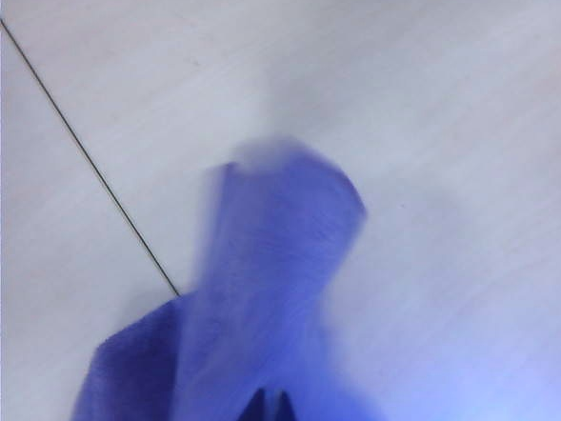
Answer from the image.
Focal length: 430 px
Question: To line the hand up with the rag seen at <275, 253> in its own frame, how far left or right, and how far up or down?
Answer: 1.7 centimeters left and 7.3 centimeters down

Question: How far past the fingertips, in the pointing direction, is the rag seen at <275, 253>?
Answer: about 17.2 centimeters

